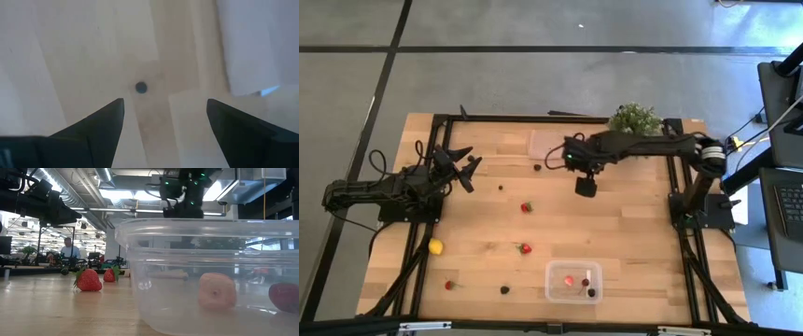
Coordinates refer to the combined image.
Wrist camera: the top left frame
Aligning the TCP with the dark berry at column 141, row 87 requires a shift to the left.
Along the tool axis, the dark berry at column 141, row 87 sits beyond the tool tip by 0.09 metres.
